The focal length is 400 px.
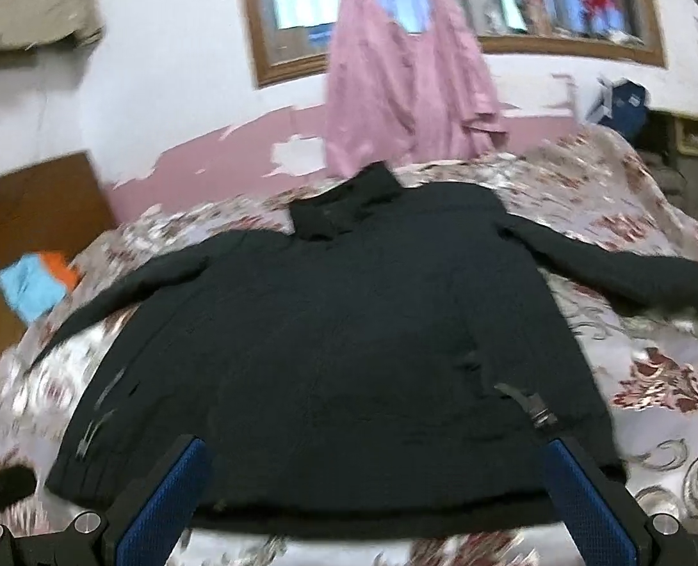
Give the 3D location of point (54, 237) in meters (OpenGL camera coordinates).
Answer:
(-1.166, 0.217, -1.242)

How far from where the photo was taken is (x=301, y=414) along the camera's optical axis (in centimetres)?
26.1

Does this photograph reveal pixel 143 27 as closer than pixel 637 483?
No

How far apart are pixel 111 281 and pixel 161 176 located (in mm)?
775

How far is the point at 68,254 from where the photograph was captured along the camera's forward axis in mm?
1302

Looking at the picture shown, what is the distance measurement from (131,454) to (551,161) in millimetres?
1413

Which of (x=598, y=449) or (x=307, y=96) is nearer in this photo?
(x=598, y=449)

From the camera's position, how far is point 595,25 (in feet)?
3.913

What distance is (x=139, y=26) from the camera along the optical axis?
136.3 centimetres

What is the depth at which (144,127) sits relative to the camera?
61.54 inches

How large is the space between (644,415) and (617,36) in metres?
1.788

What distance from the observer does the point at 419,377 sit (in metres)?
0.277

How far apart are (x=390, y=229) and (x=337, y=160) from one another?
101.3 centimetres

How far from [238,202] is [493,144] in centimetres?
98.6

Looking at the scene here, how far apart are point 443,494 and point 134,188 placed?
194.1cm

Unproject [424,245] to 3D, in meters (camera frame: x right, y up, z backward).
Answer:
(0.098, 0.050, -0.513)

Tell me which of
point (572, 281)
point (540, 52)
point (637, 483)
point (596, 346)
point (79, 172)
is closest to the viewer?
point (637, 483)

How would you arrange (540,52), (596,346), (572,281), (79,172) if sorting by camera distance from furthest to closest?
(79,172)
(540,52)
(572,281)
(596,346)

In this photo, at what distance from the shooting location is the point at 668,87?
1.168 metres

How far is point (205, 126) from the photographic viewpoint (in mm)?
1550

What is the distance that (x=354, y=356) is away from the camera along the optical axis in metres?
0.300

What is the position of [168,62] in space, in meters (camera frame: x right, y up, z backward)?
(-0.812, 1.008, -1.436)

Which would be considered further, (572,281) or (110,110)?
(110,110)
